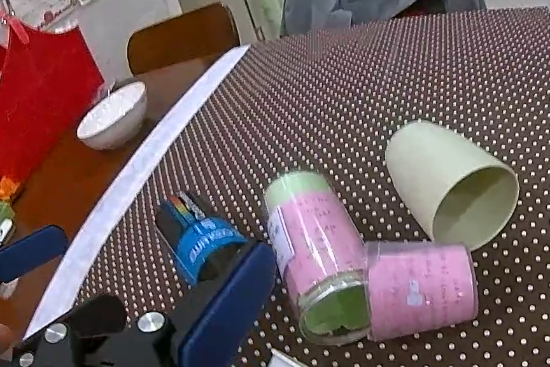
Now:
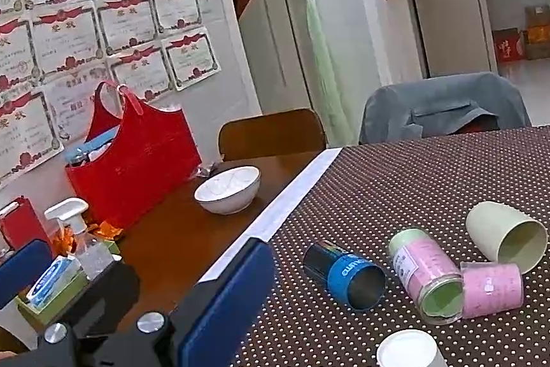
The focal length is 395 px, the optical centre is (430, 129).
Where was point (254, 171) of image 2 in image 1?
[141, 88]
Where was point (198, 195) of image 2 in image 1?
[82, 129]
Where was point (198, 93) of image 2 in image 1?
[106, 3]
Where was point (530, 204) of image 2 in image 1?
[488, 120]
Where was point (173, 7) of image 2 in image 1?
out of view
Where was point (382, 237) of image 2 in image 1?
[274, 173]
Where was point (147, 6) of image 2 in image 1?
out of view
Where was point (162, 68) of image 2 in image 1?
out of view
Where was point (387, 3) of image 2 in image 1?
out of view
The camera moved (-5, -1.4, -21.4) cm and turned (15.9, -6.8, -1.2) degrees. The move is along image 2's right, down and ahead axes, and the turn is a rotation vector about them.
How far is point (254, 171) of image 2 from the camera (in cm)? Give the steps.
Match in image 1: (141, 88)
Lens distortion: too large to triangulate
Depth ≈ 85.4 cm
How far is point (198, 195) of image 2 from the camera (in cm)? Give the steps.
Match in image 1: (82, 129)
Lens distortion: too large to triangulate
Depth ≈ 78.2 cm
